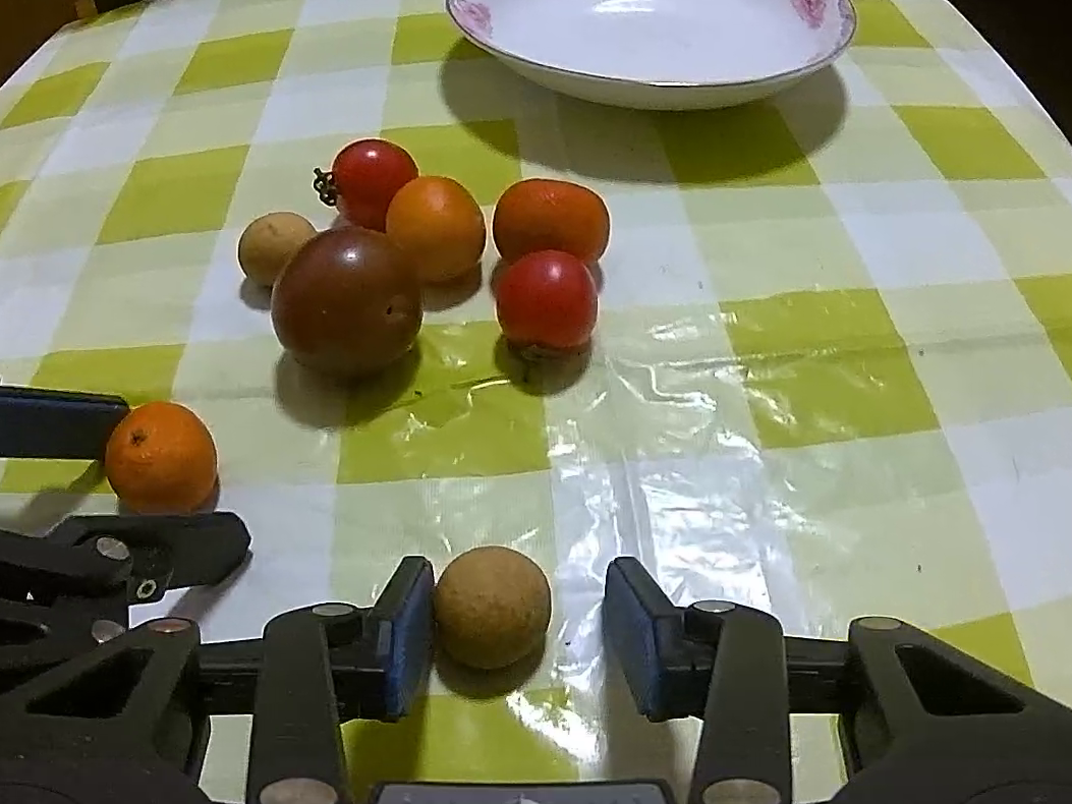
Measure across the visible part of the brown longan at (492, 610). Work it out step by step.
Real span ≈ 2.6 cm
Endpoints: (488, 547), (497, 668)
Span in pixels = sqrt((497 - 488)^2 + (668 - 547)^2) = 121 px
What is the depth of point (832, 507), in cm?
17.8
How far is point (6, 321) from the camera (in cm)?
22.9
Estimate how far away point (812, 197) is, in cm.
25.3
